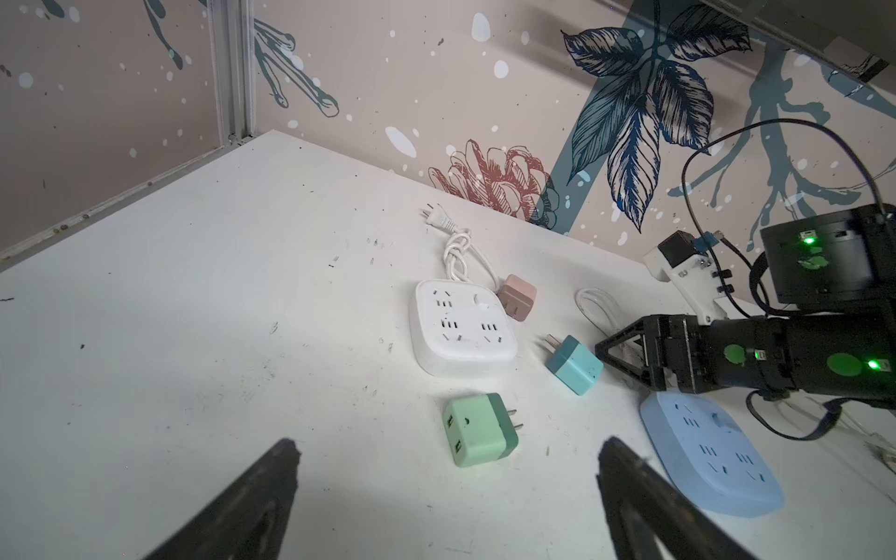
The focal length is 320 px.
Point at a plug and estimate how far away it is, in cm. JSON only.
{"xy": [574, 364], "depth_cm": 31.6}
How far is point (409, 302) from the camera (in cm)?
34.2
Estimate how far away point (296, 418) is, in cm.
22.1
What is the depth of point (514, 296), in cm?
36.8
